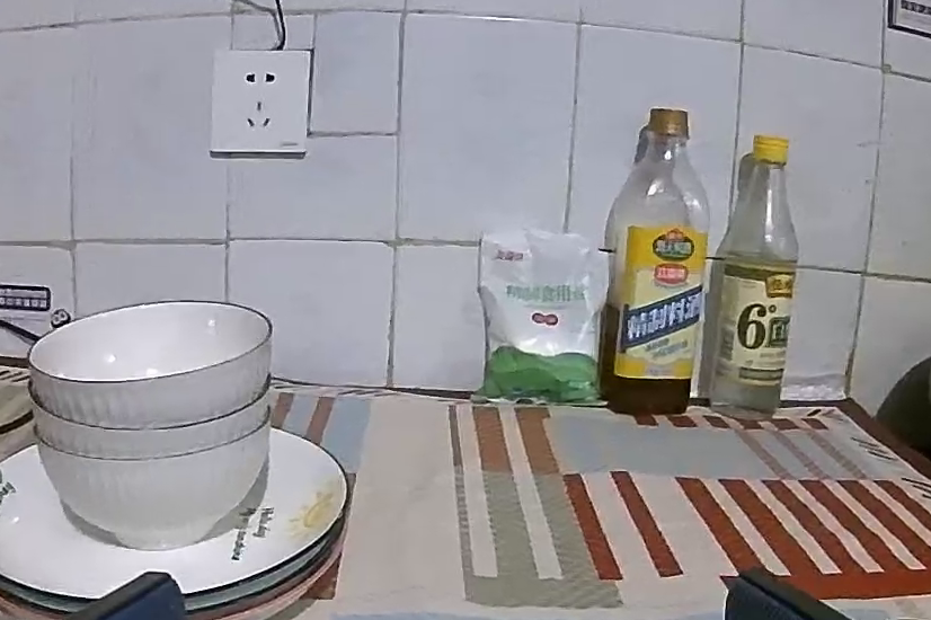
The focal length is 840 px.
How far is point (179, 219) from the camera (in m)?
0.72
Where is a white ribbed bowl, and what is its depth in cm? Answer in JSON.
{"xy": [141, 501], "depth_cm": 35.7}
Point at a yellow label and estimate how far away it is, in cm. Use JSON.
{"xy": [662, 266], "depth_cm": 68.1}
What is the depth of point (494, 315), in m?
0.73
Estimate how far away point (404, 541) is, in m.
0.47
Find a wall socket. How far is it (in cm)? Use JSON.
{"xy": [260, 88], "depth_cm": 68.7}
